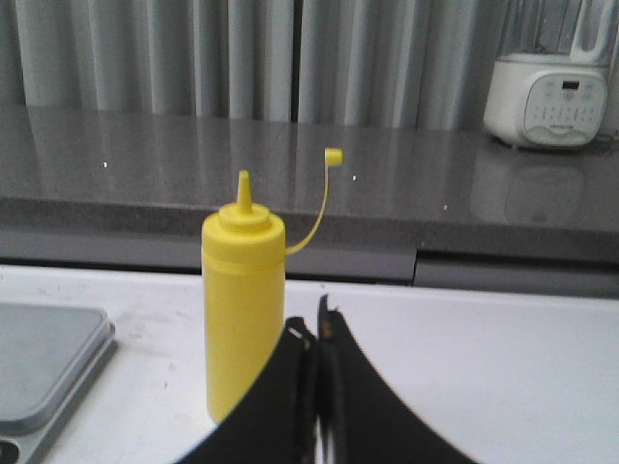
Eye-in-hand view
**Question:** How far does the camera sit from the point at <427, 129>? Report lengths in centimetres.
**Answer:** approximately 114.8cm

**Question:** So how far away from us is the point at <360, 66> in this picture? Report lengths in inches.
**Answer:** approximately 43.5in

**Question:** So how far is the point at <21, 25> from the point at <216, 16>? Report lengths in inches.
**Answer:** approximately 17.5in

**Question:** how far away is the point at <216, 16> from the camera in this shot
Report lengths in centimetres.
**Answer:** approximately 110.8cm

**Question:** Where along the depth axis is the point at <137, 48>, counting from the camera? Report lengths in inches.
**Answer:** approximately 45.0in

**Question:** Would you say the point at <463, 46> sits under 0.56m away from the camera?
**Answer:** no

